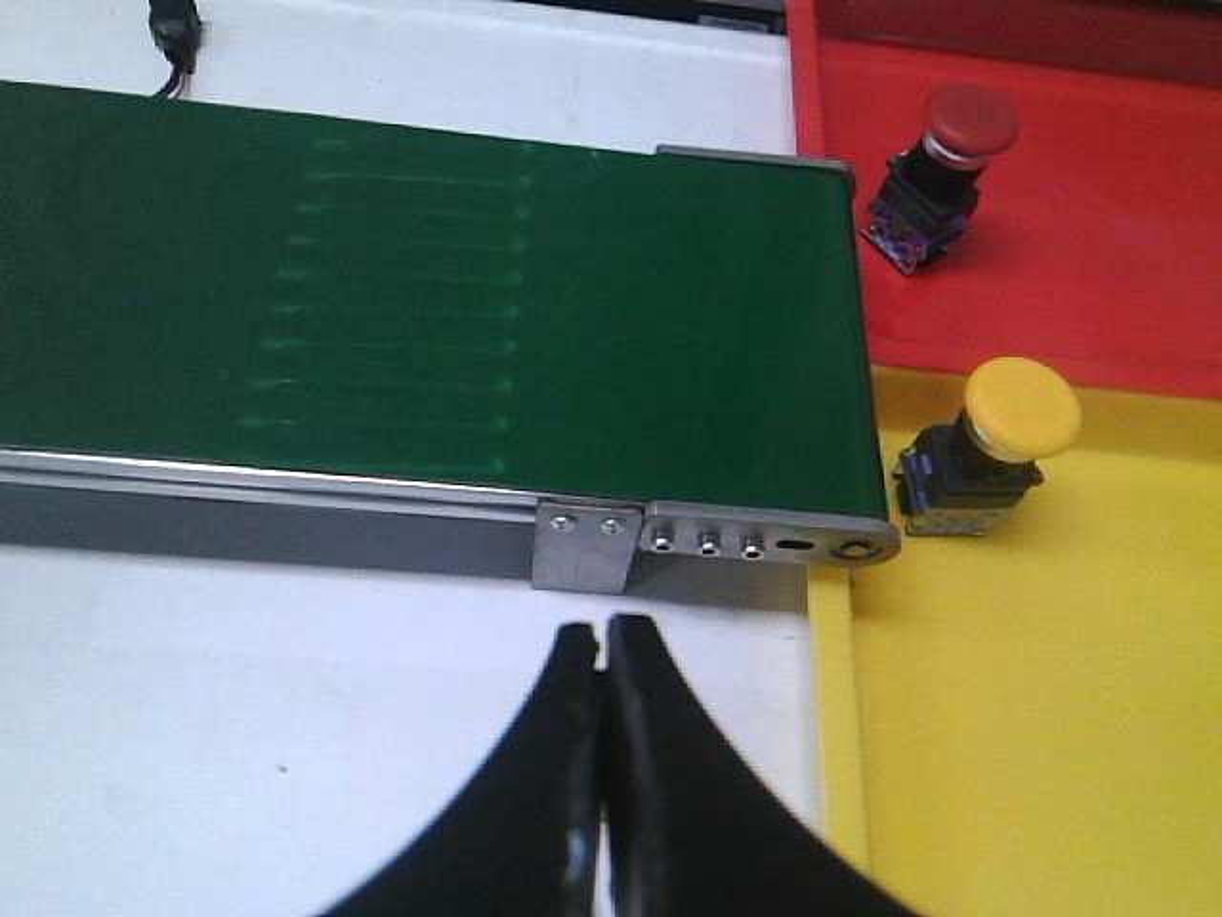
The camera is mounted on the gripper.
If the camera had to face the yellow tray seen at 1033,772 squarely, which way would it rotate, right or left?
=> Right
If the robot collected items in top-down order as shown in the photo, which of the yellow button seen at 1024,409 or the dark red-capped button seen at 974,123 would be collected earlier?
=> The dark red-capped button
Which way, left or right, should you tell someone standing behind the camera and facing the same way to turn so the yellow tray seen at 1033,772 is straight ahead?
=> Right
